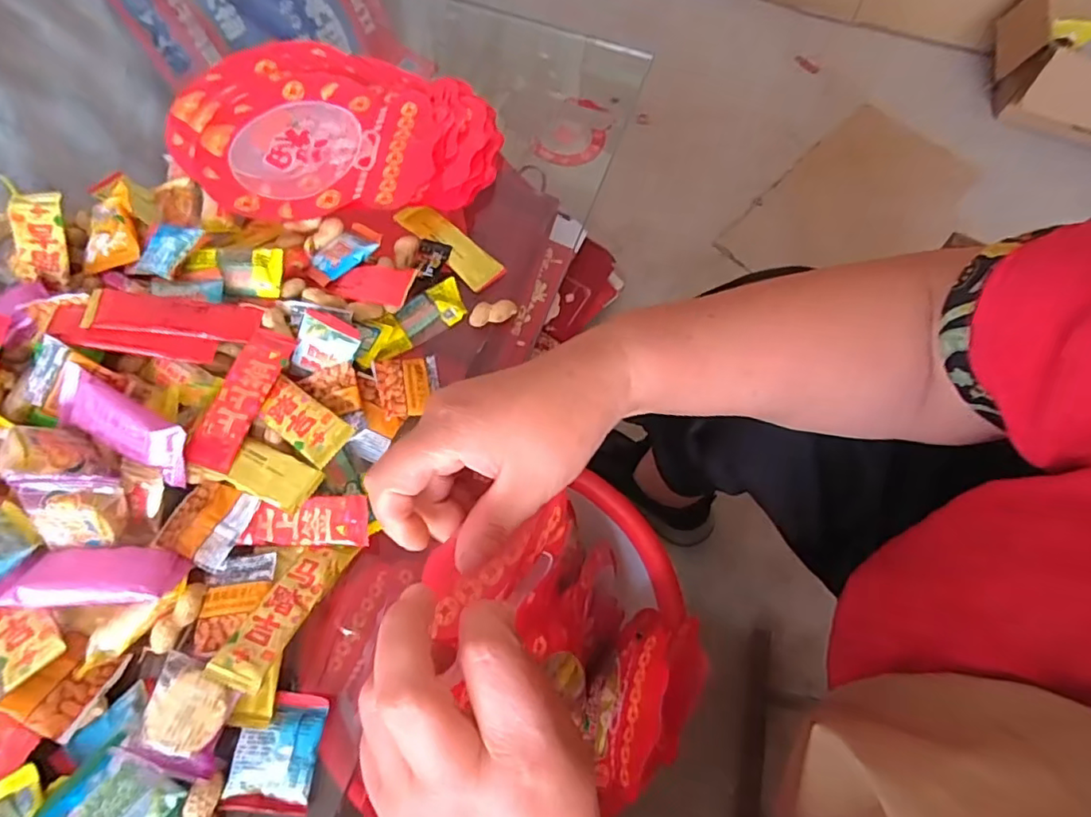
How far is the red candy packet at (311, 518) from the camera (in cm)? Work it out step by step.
Edge pixels: (241, 533), (368, 536)
Real size ≈ 8.3 cm
Apparent size = √((368 − 241)² + (536 − 533)²) = 127 px
Focal length ≈ 570 px
Distance from the camera = focal length × real size ÷ apparent size = 570 × 8.3 ÷ 127 = 37.3 cm
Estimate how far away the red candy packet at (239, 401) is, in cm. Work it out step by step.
Edge pixels: (275, 331), (200, 470)
Real size ≈ 10.8 cm
Apparent size = √((275 − 200)² + (470 − 331)²) = 158 px
Distance from the camera = focal length × real size ÷ apparent size = 570 × 10.8 ÷ 158 = 39.0 cm
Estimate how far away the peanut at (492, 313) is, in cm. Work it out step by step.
Edge pixels: (468, 317), (517, 308)
Real size ≈ 4.0 cm
Apparent size = √((517 − 468)² + (317 − 308)²) = 50 px
Distance from the camera = focal length × real size ÷ apparent size = 570 × 4.0 ÷ 50 = 45.6 cm
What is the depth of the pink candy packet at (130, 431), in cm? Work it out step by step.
Edge pixels: (57, 386), (185, 463)
Real size ≈ 9.7 cm
Apparent size = √((185 − 57)² + (463 − 386)²) = 149 px
Distance from the camera = focal length × real size ÷ apparent size = 570 × 9.7 ÷ 149 = 37.1 cm
